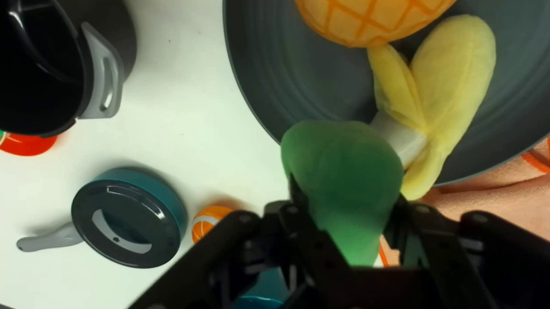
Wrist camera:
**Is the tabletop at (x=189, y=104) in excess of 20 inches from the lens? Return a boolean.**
false

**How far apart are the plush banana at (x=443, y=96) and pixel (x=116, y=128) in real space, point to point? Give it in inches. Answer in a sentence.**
Between the plush banana at (x=443, y=96) and pixel (x=116, y=128), the distance is 10.8 inches.

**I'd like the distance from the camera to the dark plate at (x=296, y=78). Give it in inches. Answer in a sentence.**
The z-distance from the camera to the dark plate at (x=296, y=78) is 10.3 inches.

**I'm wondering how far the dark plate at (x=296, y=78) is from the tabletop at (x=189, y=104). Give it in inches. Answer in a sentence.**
The segment joining the tabletop at (x=189, y=104) and the dark plate at (x=296, y=78) has a length of 3.9 inches.

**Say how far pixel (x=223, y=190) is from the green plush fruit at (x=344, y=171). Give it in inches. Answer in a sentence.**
The distance from pixel (x=223, y=190) to the green plush fruit at (x=344, y=171) is 7.9 inches.

